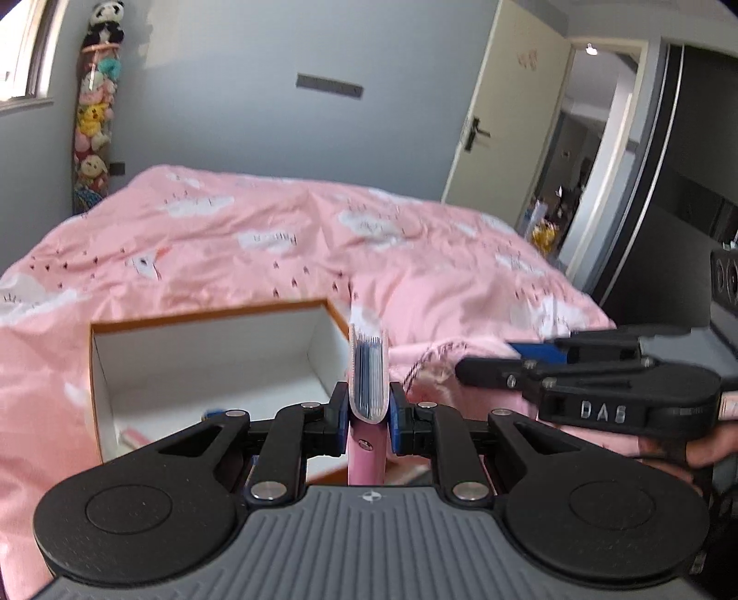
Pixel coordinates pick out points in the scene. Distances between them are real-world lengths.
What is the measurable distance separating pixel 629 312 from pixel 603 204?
4.852 feet

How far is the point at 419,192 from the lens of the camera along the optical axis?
2.336 m

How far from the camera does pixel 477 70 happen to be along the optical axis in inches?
74.48

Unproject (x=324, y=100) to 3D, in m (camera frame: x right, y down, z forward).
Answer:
(-0.287, -1.297, 1.858)

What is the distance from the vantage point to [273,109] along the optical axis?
1801 mm

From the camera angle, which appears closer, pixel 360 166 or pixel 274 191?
pixel 274 191

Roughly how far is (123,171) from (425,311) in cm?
223.8

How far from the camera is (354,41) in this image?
1672 millimetres

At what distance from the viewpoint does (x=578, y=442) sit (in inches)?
2.78

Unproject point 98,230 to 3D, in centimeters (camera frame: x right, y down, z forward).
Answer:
(-65.3, -18.8, 62.0)

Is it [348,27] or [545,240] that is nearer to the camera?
[348,27]

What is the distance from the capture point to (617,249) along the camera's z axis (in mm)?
1742

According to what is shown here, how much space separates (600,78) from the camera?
3.092 metres

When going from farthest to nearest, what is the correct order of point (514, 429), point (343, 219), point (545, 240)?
point (545, 240) > point (343, 219) > point (514, 429)

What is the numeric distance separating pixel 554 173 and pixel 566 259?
7.055 ft

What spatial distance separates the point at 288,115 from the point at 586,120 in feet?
16.405

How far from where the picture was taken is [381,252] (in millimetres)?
920

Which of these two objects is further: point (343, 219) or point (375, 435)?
point (343, 219)

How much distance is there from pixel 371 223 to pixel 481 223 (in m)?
0.738

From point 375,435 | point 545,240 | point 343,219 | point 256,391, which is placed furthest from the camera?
point 545,240

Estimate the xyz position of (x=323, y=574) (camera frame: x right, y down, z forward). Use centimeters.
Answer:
(-0.7, 3.9, 3.9)

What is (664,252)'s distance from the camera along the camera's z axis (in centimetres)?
142.5

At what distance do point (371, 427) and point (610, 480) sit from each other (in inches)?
3.68
